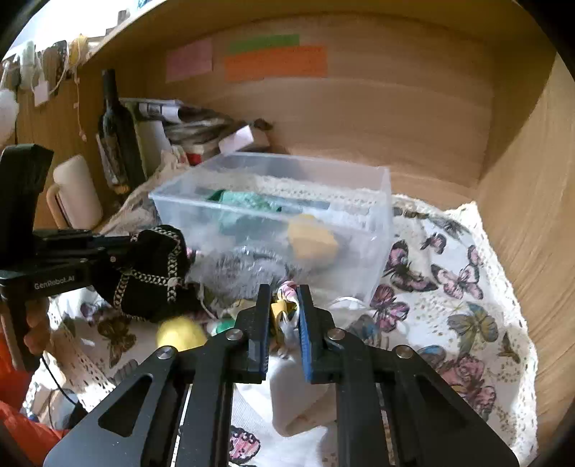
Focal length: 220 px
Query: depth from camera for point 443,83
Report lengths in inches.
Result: 8.5 in
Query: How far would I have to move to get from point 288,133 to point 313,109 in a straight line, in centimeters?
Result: 6.8 cm
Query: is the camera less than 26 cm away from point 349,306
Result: Yes
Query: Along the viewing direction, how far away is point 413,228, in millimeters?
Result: 242 mm
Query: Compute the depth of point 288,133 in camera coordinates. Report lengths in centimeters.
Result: 37.8 cm
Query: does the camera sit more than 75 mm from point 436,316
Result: Yes
